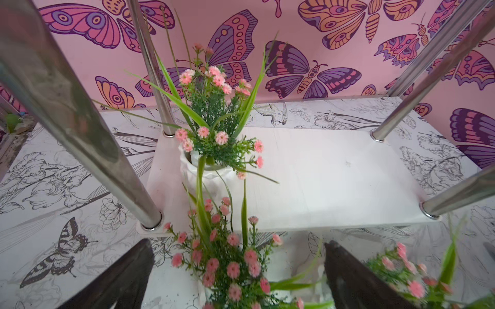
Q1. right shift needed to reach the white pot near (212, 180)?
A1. no

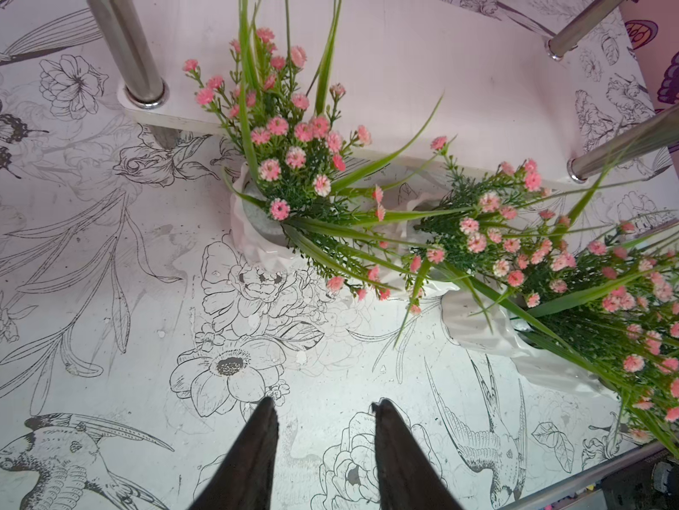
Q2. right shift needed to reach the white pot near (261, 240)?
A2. no

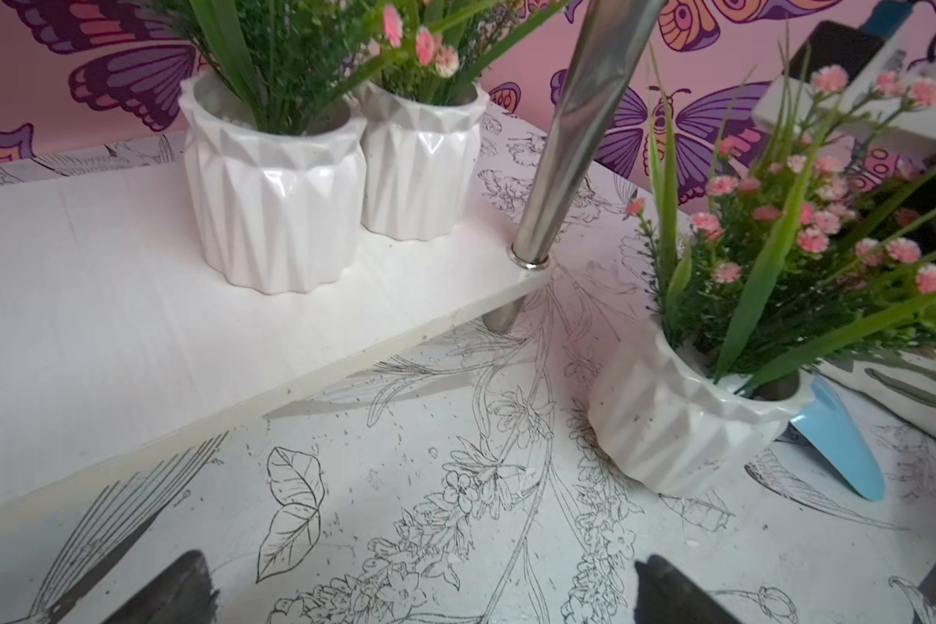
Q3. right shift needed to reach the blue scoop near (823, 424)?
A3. yes

